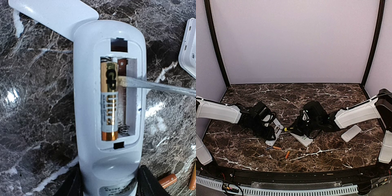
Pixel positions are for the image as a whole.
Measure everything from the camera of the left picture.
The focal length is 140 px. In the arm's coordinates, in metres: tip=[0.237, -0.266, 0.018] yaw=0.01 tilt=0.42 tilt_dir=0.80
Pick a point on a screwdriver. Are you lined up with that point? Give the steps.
Screwdriver: pixel (163, 87)
Going straight down, the gripper lands at: (110, 172)
Error right in the picture ≈ 0.025 m
Error up in the picture ≈ 0.061 m
Picture right, in the arm's axes = (cos(yaw), sin(yaw)) = (cos(0.01), sin(0.01)) = (1.000, 0.010)
Picture up, in the arm's axes = (-sin(yaw), cos(yaw)) = (-0.010, 1.000)
Move = error right * picture right + error up * picture up = 0.025 * (1.000, 0.010) + 0.061 * (-0.010, 1.000) = (0.024, 0.061) m
Target = tip + move = (0.237, -0.266) + (0.024, 0.061) = (0.261, -0.205) m
Length of the move = sqrt(0.024^2 + 0.061^2) = 0.066 m
Lined up (within 0.02 m)? 0.066 >= 0.02, so no
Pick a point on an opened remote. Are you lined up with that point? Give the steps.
Opened remote: pixel (107, 45)
Going straight down, the gripper lands at: (110, 172)
Error right in the picture ≈ -0.004 m
Error up in the picture ≈ 0.083 m
Picture right, in the arm's axes = (cos(yaw), sin(yaw)) = (cos(0.01), sin(0.01)) = (1.000, 0.010)
Picture up, in the arm's axes = (-sin(yaw), cos(yaw)) = (-0.010, 1.000)
Move = error right * picture right + error up * picture up = -0.004 * (1.000, 0.010) + 0.083 * (-0.010, 1.000) = (-0.005, 0.083) m
Target = tip + move = (0.237, -0.266) + (-0.005, 0.083) = (0.232, -0.183) m
Length of the move = sqrt((-0.005)^2 + 0.083^2) = 0.083 m
Lined up (within 0.02 m)? 0.083 >= 0.02, so no
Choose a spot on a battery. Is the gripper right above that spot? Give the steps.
Battery: pixel (109, 106)
Going straight down, the gripper lands at: (110, 172)
Error right in the picture ≈ -0.004 m
Error up in the picture ≈ 0.052 m
Picture right, in the arm's axes = (cos(yaw), sin(yaw)) = (cos(0.01), sin(0.01)) = (1.000, 0.010)
Picture up, in the arm's axes = (-sin(yaw), cos(yaw)) = (-0.010, 1.000)
Move = error right * picture right + error up * picture up = -0.004 * (1.000, 0.010) + 0.052 * (-0.010, 1.000) = (-0.005, 0.052) m
Target = tip + move = (0.237, -0.266) + (-0.005, 0.052) = (0.232, -0.214) m
Length of the move = sqrt((-0.005)^2 + 0.052^2) = 0.052 m
Lined up (within 0.02 m)? 0.052 >= 0.02, so no
